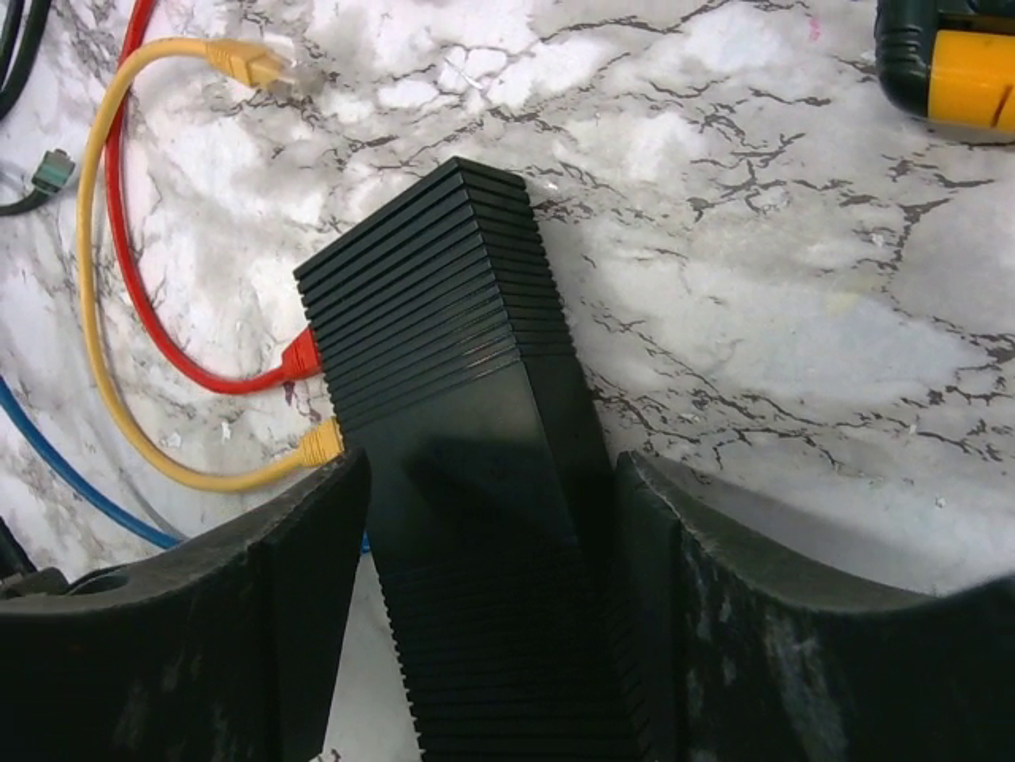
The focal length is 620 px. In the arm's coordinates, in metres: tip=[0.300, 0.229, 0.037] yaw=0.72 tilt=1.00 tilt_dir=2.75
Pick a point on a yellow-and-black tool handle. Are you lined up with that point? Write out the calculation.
Yellow-and-black tool handle: pixel (946, 51)
Where the gripper would land if it went straight down: (488, 467)
Gap right in the picture: about 0.090 m
Gap up in the picture: about 0.073 m
Picture right, in the arm's axes = (cos(yaw), sin(yaw)) = (cos(0.72), sin(0.72)) = (0.752, 0.659)
Picture up, in the arm's axes = (-sin(yaw), cos(yaw)) = (-0.659, 0.752)
Move = gap right * picture right + gap up * picture up = 0.090 * (0.752, 0.659) + 0.073 * (-0.659, 0.752) = (0.020, 0.114) m
Target = tip + move = (0.300, 0.229) + (0.020, 0.114) = (0.320, 0.343) m
Distance to move = sqrt(0.020^2 + 0.114^2) = 0.116 m
Lined up (within 0.02 m)? 0.116 >= 0.02, so no
